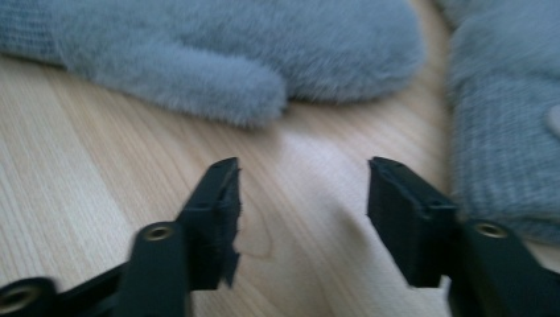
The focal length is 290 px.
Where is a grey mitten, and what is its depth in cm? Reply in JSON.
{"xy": [213, 57], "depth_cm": 12.2}
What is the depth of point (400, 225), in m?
0.075
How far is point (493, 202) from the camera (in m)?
0.100
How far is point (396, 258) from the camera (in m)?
0.079
